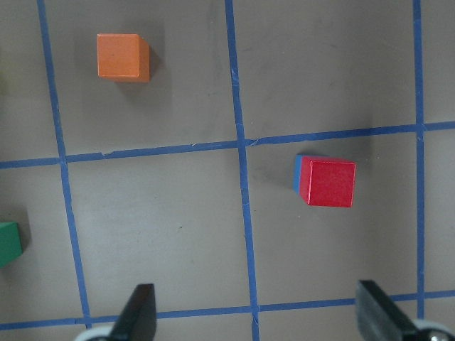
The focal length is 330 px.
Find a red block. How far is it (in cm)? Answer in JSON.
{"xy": [328, 177], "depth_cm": 34.7}
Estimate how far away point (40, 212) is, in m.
0.463
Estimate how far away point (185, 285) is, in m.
0.473
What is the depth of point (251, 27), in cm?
42.2
